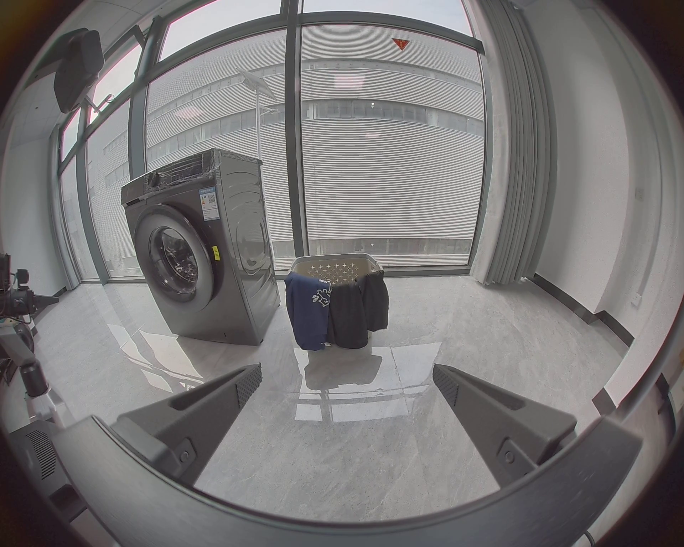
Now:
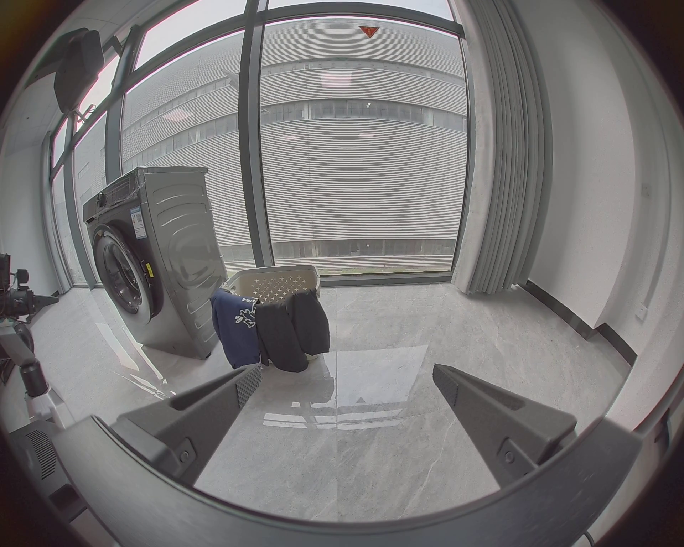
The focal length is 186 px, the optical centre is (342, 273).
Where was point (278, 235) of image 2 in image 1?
[314, 229]
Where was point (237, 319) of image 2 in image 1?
[314, 299]
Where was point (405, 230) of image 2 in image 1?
[430, 226]
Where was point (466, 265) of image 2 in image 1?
[483, 258]
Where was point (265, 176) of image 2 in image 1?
[305, 173]
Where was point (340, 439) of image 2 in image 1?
[408, 401]
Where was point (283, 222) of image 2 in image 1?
[320, 217]
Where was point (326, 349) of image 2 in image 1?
[384, 326]
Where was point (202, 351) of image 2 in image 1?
[258, 336]
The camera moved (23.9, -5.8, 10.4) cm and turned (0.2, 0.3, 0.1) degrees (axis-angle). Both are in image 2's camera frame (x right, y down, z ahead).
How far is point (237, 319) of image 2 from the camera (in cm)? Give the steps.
Match in image 1: (314, 299)
Lens distortion: too large to triangulate
Estimated depth ≈ 55.2 cm
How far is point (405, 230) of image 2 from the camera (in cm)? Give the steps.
Match in image 1: (430, 226)
Lens distortion: too large to triangulate
Estimated depth ≈ 127.8 cm
